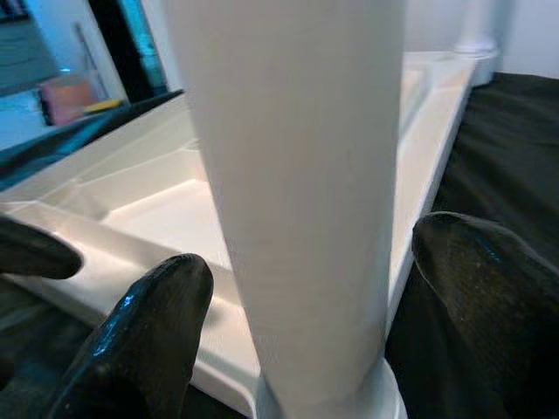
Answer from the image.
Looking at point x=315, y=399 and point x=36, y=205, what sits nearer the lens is point x=315, y=399.
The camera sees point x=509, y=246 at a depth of 0.065 metres.
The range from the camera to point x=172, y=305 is 0.074 metres.
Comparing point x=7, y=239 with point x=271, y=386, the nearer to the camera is point x=271, y=386.
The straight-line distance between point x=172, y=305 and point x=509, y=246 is 0.067 metres.
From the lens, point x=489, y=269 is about 0.067 metres away.
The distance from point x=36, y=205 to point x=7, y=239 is 0.120 metres.
